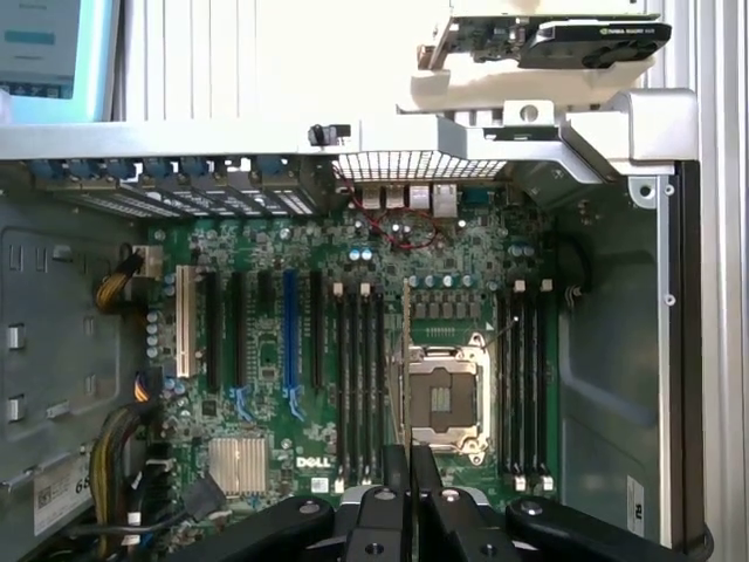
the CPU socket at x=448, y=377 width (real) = 6.3 cm
